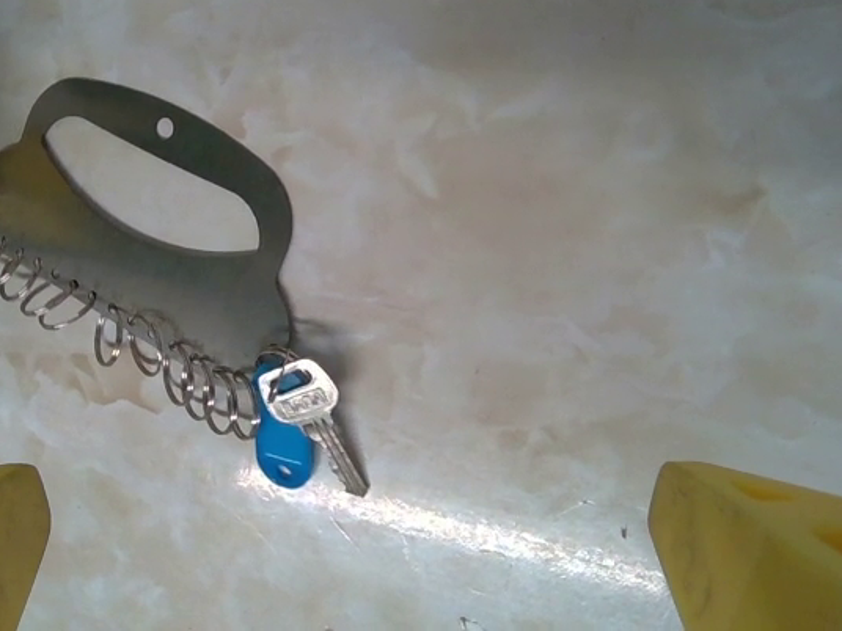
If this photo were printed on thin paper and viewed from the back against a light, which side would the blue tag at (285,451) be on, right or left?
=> right
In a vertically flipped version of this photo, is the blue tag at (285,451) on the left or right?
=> left
